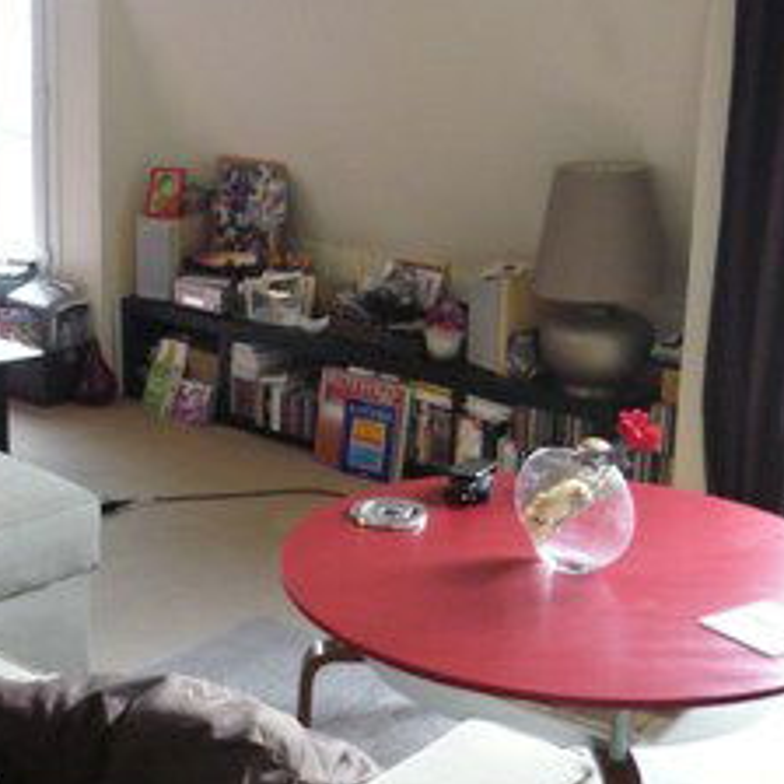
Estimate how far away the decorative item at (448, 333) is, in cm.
448.2
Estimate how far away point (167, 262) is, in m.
5.355
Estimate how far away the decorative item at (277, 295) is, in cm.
503.0
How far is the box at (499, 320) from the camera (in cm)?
437.0
